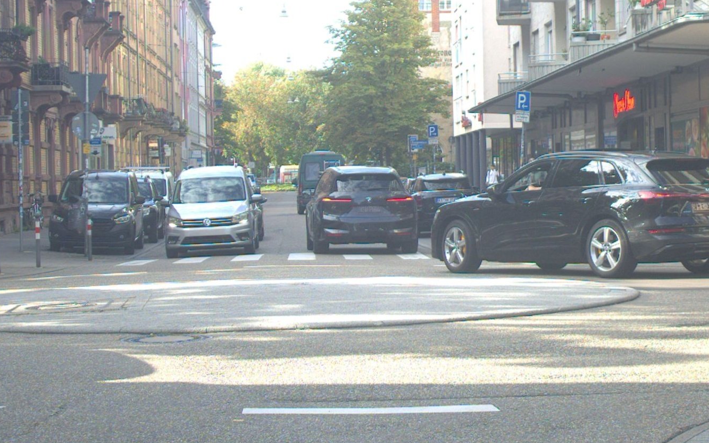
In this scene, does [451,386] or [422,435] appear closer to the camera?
[422,435]

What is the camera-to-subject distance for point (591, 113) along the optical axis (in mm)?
53100

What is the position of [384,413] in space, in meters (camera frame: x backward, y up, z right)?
(-10.96, -1.15, 0.18)

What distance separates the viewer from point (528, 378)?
40.6ft

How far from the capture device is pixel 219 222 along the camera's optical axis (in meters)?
35.7

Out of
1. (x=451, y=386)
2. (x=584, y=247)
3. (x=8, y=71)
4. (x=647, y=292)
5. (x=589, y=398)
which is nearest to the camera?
(x=589, y=398)

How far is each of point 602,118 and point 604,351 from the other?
3729cm

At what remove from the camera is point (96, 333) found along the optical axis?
16127 mm

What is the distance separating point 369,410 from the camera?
437 inches

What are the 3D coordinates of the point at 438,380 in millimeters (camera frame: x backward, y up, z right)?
(-12445, -1078, 573)

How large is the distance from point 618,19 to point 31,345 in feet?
97.1

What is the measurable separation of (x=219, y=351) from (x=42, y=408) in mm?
3320

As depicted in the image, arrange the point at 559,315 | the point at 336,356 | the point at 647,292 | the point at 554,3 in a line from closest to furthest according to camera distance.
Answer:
the point at 336,356 → the point at 559,315 → the point at 647,292 → the point at 554,3

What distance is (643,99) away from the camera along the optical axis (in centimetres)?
4305

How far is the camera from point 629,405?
36.8 ft

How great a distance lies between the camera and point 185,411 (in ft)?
36.1

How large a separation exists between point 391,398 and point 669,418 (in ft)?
6.22

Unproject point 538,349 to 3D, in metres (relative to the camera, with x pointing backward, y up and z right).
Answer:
(-14.03, -0.97, 1.41)

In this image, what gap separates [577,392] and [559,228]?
12.0 metres

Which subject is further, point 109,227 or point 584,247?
point 109,227

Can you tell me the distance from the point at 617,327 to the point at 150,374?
15.2ft

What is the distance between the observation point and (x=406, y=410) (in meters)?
11.1
